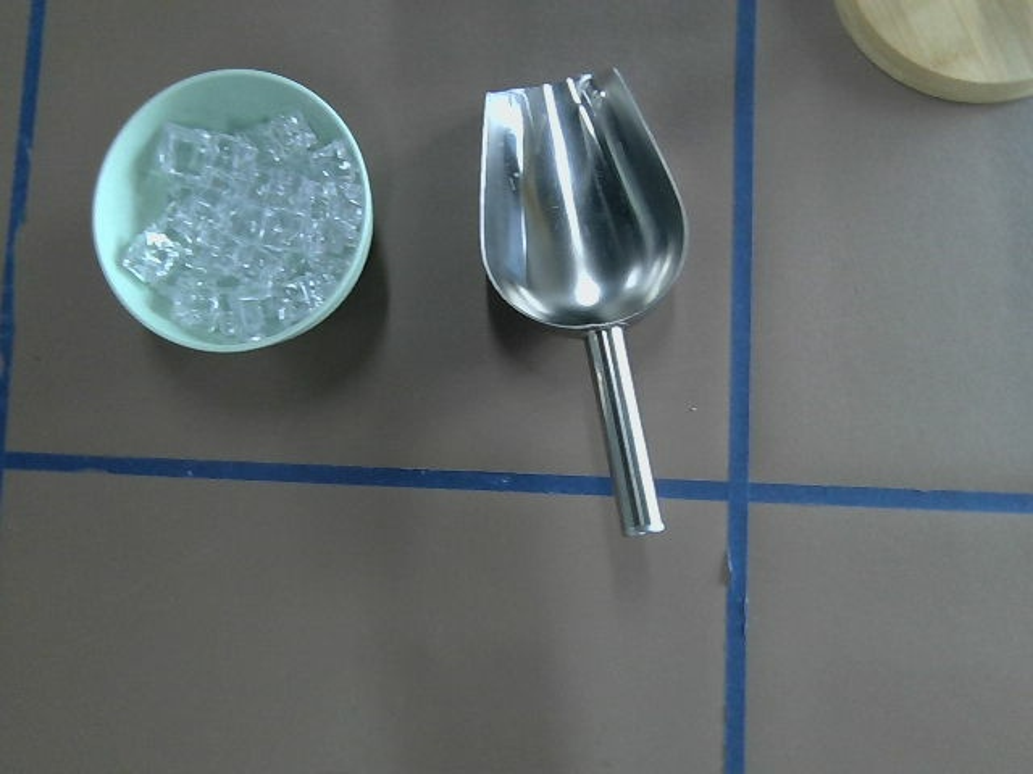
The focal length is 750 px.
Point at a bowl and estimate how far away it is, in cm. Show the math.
Position in the image: (223, 100)
Edges: (203, 73), (258, 348)
Size in the image = √((258 - 203)² + (348 - 73)²) = 280 px
True size ≈ 13.6 cm
Depth = focal length × true size / size in the image = 750 × 13.6 / 280 = 36.4 cm
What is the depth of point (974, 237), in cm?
37.9
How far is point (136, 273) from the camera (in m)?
0.37
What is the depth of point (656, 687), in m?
0.37
